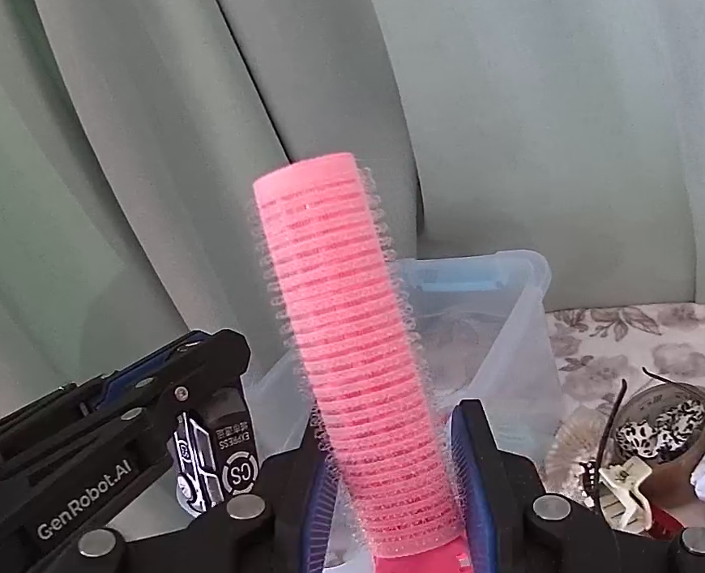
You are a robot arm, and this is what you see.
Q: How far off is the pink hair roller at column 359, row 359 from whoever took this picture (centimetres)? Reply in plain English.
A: Measured from the camera, the pink hair roller at column 359, row 359 is 9.9cm away.
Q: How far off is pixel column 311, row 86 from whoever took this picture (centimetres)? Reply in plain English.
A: Measured from the camera, pixel column 311, row 86 is 44.2cm away.
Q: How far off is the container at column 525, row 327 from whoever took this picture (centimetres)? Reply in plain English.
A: Measured from the camera, the container at column 525, row 327 is 32.6cm away.
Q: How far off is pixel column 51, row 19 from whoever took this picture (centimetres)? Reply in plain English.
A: Measured from the camera, pixel column 51, row 19 is 31.6cm away.
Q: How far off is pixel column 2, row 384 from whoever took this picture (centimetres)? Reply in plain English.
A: Measured from the camera, pixel column 2, row 384 is 36.8cm away.
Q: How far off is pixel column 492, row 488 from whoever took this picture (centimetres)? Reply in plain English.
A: Measured from the camera, pixel column 492, row 488 is 8.3cm away.
